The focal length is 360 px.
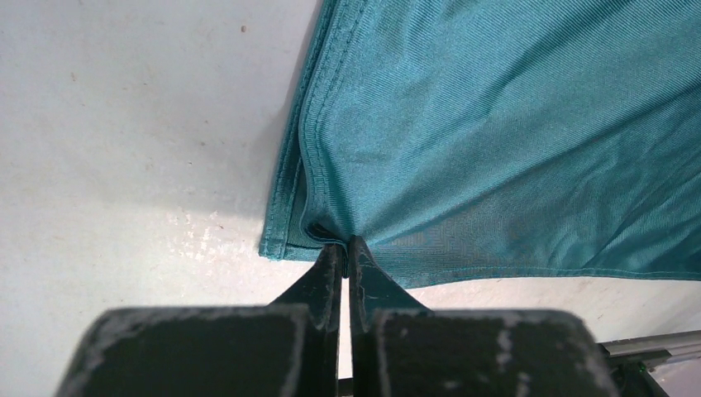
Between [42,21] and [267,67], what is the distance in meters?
0.052

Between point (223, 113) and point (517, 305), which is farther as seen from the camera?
point (517, 305)

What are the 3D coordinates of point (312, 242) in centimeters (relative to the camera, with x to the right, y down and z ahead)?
(-1.7, 1.8, 15.3)

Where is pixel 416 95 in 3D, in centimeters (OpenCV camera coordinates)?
(2.2, -3.6, 12.3)

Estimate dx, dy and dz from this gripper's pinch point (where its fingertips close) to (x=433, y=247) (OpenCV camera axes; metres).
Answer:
(0.043, 0.007, 0.034)

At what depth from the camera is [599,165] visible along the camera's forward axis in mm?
184

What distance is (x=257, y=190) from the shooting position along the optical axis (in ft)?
0.425

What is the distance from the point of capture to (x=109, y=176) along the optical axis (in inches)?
4.32

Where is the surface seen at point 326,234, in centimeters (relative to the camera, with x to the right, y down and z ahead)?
(-1.1, 1.4, 14.9)

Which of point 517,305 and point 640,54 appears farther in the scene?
point 517,305

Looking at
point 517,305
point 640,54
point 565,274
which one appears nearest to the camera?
point 640,54

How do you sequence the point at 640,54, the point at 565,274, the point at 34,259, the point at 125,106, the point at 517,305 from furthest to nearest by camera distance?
the point at 517,305 → the point at 565,274 → the point at 640,54 → the point at 34,259 → the point at 125,106

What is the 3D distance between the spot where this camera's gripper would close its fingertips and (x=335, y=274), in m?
0.051

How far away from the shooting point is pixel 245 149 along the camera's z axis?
117 mm

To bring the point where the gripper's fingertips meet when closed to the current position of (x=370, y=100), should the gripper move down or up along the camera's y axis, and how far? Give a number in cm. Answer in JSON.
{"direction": "up", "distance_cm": 5.1}

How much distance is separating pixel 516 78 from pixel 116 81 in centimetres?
13.2

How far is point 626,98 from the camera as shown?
0.517 ft

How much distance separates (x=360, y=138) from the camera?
0.416ft

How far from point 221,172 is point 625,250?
275mm

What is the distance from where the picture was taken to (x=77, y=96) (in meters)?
0.093

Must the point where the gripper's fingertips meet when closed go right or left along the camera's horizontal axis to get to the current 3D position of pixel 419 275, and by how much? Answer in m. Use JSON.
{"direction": "right", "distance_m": 0.038}

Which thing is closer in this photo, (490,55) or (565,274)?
(490,55)

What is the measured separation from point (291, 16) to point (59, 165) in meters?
0.080

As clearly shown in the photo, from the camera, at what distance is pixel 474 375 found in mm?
30

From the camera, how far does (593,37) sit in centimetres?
13.3

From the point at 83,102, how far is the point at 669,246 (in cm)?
36.6

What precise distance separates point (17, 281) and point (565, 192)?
0.800ft
